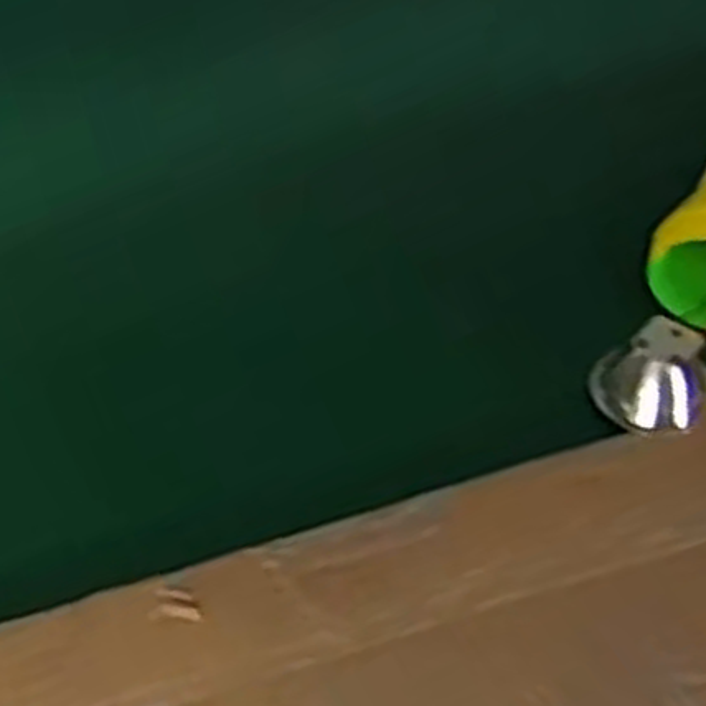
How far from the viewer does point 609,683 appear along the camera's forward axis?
1.330 ft

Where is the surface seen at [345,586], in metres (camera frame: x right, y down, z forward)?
(-0.003, 0.083, 0.416)

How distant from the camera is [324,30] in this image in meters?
0.730

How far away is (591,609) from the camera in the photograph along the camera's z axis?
0.414 m

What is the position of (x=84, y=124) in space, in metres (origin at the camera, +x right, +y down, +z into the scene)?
(-0.195, -0.165, 0.854)

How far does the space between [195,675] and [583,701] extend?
13.1 cm

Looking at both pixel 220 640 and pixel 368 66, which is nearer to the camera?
pixel 220 640

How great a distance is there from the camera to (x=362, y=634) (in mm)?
408

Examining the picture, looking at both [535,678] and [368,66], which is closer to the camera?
[535,678]

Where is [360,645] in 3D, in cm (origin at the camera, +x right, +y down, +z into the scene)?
(0.3, 10.2, 40.7)

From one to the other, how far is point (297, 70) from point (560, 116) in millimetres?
195

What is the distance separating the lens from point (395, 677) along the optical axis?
0.403 meters

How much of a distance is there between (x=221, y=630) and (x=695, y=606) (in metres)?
0.163

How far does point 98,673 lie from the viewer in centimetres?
39.3

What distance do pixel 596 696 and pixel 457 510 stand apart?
3.10 inches

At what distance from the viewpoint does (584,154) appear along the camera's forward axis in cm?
59.8

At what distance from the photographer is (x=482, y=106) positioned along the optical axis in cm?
64.8

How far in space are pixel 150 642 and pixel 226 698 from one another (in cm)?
3.3

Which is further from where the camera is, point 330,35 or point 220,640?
point 330,35

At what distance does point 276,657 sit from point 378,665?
0.117 feet

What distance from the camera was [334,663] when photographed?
0.403 m
